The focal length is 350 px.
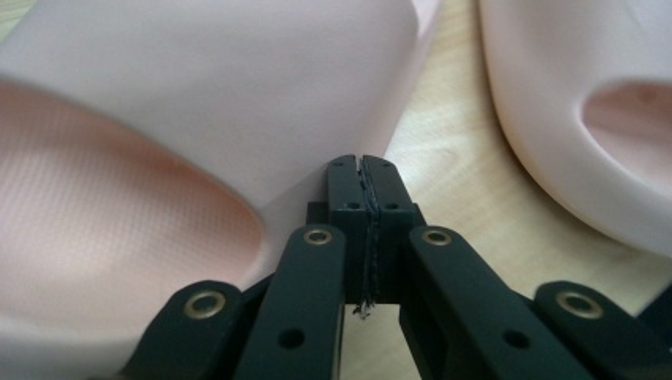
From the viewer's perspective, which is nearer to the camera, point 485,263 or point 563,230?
point 485,263

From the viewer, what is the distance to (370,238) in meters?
0.086

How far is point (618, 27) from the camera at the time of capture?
5.28 inches

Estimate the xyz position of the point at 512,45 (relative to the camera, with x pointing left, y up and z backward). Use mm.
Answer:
(-86, 71, -166)

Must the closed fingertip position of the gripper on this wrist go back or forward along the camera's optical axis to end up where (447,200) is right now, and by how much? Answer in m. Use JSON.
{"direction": "forward", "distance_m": 0.041}

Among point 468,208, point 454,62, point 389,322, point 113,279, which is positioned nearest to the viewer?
point 113,279

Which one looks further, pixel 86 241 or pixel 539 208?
pixel 539 208

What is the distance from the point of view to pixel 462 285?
62 mm

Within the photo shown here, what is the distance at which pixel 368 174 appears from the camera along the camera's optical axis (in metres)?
0.108

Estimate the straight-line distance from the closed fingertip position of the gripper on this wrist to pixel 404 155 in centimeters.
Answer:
5.4

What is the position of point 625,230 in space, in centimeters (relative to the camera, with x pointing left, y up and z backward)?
(-12.2, -1.7, -14.4)

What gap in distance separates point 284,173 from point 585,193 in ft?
0.414

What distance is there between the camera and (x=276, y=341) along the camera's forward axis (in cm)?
5.1

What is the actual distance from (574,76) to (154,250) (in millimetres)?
172

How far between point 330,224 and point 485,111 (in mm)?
132

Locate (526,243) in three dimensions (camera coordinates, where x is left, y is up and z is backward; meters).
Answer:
(-0.084, -0.023, -0.151)

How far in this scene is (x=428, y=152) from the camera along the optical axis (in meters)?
0.161

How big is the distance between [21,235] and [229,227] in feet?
0.191

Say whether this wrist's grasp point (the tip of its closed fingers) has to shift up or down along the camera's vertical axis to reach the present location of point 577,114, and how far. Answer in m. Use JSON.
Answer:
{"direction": "up", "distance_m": 0.033}

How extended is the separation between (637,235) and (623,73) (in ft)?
0.219

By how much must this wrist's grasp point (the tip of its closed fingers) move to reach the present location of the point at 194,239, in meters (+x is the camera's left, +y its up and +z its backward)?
(0.057, -0.015, -0.003)

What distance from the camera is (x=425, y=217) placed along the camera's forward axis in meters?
0.146

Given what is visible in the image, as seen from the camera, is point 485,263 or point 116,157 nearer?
point 485,263

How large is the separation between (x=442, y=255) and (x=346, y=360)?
6.8 centimetres

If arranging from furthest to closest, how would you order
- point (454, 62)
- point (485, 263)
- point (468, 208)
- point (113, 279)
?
point (454, 62) → point (468, 208) → point (113, 279) → point (485, 263)

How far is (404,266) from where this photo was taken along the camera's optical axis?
0.081 m

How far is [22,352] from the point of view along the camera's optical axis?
89mm
